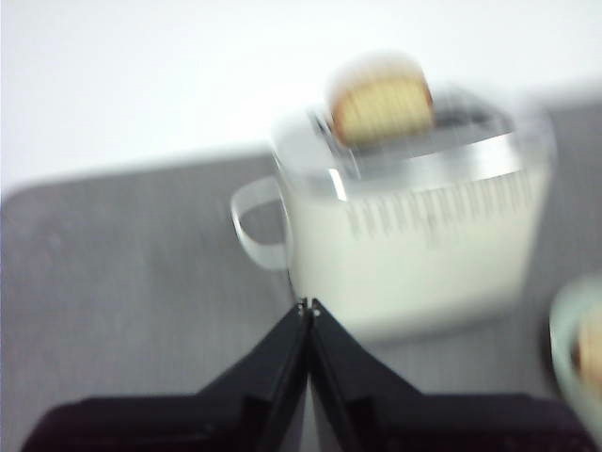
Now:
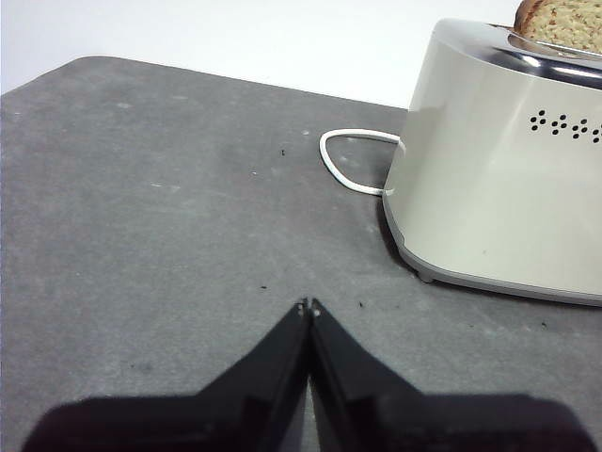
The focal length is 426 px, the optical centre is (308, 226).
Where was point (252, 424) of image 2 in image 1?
on the gripper
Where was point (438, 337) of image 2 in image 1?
hidden
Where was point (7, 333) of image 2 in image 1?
out of view
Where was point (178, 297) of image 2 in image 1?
hidden
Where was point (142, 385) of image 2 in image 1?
out of view
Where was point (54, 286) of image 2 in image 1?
hidden
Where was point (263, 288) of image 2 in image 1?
hidden
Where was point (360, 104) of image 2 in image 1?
[263, 156]
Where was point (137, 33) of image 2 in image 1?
[46, 159]
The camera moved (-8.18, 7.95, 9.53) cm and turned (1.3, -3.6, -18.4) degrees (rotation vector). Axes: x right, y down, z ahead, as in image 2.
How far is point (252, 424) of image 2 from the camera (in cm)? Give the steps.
Match in image 1: it moves with the camera, so can't triangulate
Estimated depth ~ 6.0 cm
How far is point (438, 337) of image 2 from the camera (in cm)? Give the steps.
Match in image 1: hidden, so can't triangulate
Estimated depth ~ 30.3 cm
